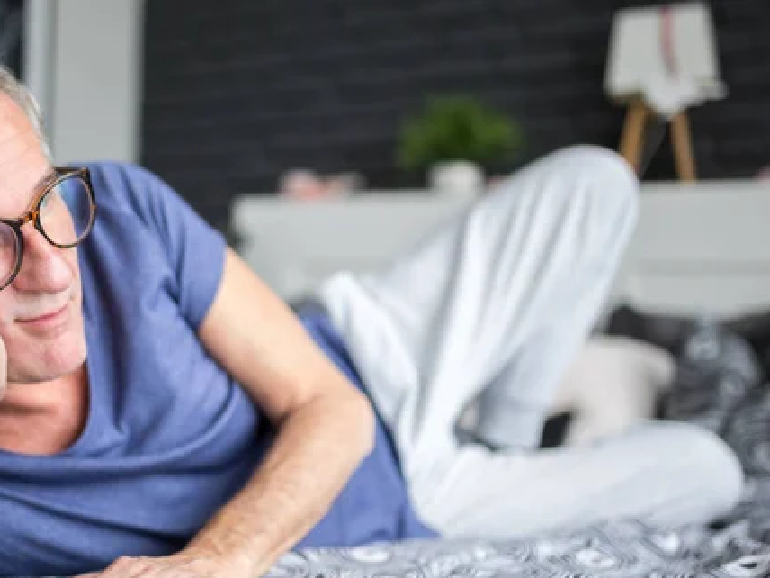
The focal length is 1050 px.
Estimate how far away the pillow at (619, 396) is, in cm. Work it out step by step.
Edge pixels: (558, 387), (670, 386)
True span ~ 24.0 cm
Span in the image = sqrt((670 - 558)**2 + (387 - 386)**2) = 112 px
Depth = focal length * true span / span in the image = 1050 * 24.0 / 112 = 225.0 cm
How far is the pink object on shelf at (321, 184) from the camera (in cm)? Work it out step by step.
Edge pixels: (279, 184), (365, 184)
True span ~ 30.8 cm
Span in the image = 365 - 279 = 86 px
Depth = focal length * true span / span in the image = 1050 * 30.8 / 86 = 376.0 cm
